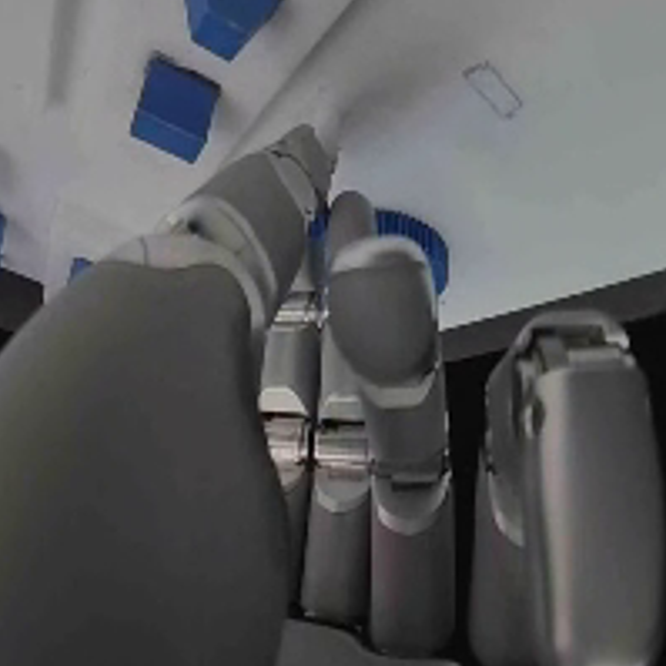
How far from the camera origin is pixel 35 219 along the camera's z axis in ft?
0.727

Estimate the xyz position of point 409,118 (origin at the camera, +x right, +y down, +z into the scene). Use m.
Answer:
(0.025, -0.052, 0.136)

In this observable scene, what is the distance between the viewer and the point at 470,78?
0.393ft

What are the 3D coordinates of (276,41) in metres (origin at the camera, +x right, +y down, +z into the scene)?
(-0.012, -0.060, 0.107)

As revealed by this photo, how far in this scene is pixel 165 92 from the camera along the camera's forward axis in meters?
0.112

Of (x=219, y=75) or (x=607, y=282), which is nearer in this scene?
(x=219, y=75)

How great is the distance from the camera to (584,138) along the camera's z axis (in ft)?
0.424

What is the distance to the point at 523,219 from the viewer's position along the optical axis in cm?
16.8

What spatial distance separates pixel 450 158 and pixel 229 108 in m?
0.073

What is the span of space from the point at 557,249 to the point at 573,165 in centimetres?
4.4

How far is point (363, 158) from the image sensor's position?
0.154m

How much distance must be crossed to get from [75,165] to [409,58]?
0.486ft

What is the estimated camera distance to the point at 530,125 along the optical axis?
0.426 ft

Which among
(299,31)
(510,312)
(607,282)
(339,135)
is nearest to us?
(299,31)

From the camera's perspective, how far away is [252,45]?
108 millimetres

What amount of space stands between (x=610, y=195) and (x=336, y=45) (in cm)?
10.4

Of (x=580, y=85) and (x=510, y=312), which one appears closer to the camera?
(x=580, y=85)

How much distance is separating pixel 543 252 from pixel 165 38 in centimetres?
15.6

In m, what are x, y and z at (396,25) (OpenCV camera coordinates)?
(0.019, -0.063, 0.109)

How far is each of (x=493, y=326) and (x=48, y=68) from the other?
235mm

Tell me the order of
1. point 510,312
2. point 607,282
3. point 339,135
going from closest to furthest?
point 339,135, point 607,282, point 510,312

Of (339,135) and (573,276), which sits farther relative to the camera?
(573,276)

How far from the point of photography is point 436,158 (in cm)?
15.0
